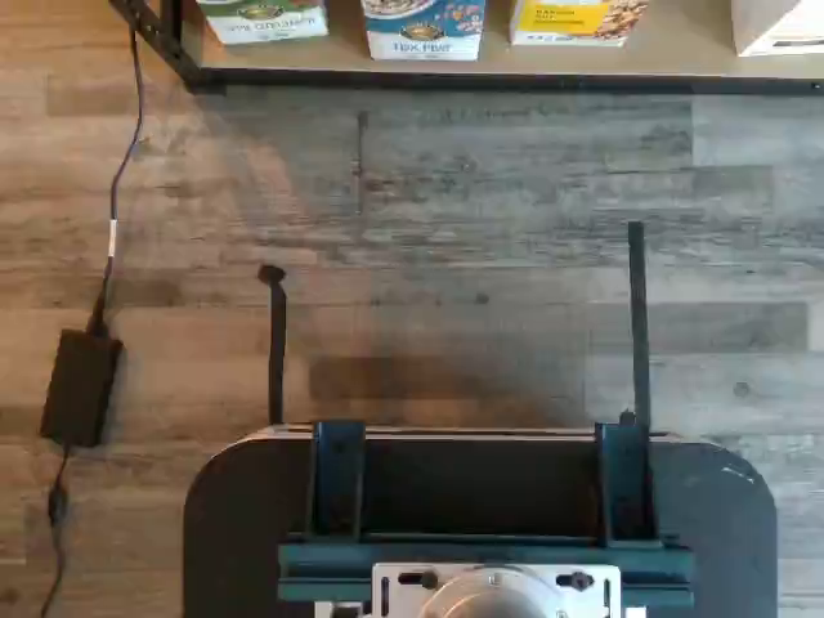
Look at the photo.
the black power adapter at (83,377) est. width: 76 millimeters
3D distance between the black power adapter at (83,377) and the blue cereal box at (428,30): 597 millimeters
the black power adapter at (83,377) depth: 984 millimeters
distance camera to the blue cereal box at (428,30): 828 millimeters
